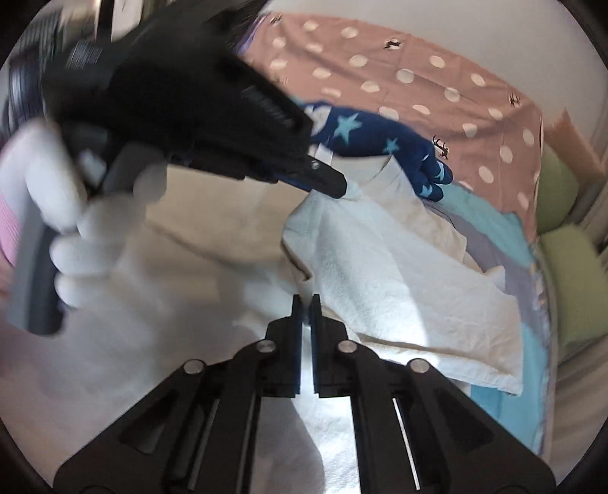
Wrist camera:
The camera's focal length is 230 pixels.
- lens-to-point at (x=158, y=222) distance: 170 mm
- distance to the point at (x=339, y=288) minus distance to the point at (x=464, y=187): -378 mm
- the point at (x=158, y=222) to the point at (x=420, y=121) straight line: 781 mm
